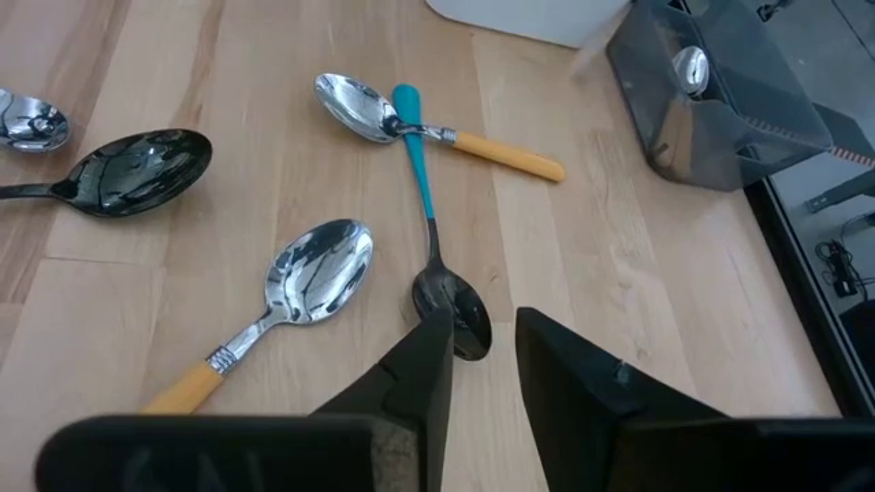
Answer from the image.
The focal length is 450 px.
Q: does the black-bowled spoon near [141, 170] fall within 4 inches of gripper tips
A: no
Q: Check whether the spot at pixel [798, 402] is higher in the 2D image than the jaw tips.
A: no
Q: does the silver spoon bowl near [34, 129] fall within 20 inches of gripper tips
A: yes
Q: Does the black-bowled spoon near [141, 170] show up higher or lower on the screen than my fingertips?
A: higher
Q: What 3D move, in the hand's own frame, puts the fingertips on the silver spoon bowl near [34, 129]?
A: left: 7.6 inches, up: 1.4 inches and forward: 4.2 inches
